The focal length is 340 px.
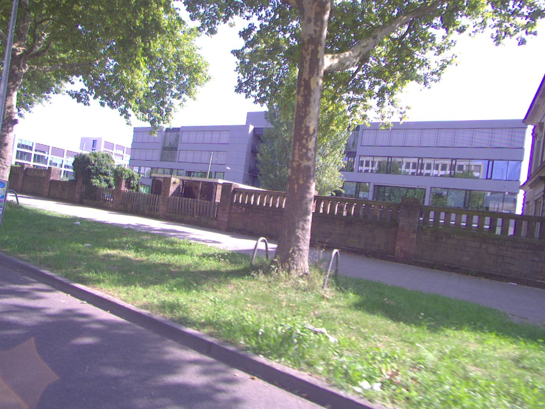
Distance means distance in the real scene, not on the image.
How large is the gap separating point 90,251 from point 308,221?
16.0 feet

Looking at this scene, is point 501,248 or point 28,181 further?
point 28,181

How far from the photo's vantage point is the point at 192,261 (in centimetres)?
753

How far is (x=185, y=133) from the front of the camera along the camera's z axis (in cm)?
6811

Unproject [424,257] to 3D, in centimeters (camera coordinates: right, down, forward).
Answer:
(600, 202, 1336)

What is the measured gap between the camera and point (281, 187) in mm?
28411

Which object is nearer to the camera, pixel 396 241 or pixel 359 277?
pixel 359 277

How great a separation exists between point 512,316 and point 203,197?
16.9 metres

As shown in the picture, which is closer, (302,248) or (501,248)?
(302,248)

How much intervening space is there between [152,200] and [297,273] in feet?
55.7

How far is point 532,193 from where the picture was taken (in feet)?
63.1

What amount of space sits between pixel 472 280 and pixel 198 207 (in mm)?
13719

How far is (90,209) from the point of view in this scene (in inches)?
833

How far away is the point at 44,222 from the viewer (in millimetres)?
11032

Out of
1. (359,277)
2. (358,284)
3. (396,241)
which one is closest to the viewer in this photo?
(358,284)

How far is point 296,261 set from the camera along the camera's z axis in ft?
21.6

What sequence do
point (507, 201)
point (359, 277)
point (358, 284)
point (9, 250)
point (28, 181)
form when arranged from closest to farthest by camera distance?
point (9, 250), point (358, 284), point (359, 277), point (28, 181), point (507, 201)

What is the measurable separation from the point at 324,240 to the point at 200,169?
53.1 meters

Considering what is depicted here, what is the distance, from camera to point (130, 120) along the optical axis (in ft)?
59.4

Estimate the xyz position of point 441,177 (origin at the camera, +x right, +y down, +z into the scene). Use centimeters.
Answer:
(2203, -338, 4427)

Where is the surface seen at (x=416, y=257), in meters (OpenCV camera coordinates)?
(5.75, 2.03, 13.52)

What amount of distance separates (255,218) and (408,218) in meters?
7.37

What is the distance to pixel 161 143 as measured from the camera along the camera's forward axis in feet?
233
